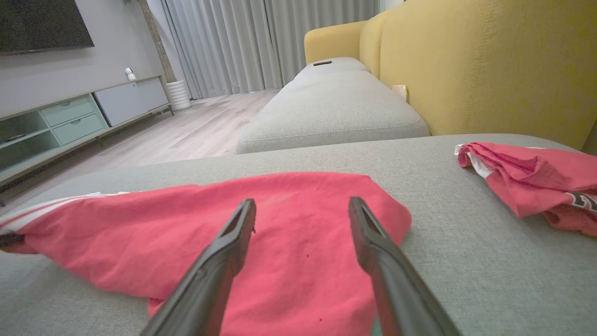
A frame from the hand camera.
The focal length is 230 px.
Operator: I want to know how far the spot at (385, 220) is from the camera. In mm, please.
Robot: It's roughly 188 mm from the lens.
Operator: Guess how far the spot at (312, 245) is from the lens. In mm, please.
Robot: Estimated at 172 mm.
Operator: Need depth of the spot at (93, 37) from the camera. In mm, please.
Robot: Maybe 2222 mm.
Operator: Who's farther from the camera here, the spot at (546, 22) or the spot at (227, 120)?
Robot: The spot at (227, 120) sits farther back.
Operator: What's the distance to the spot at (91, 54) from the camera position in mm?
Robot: The camera is 2196 mm from the spot at (91, 54).
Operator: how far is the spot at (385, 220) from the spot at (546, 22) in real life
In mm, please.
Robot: Roughly 527 mm in a straight line.
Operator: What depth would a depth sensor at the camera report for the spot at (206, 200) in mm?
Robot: 235 mm from the camera.
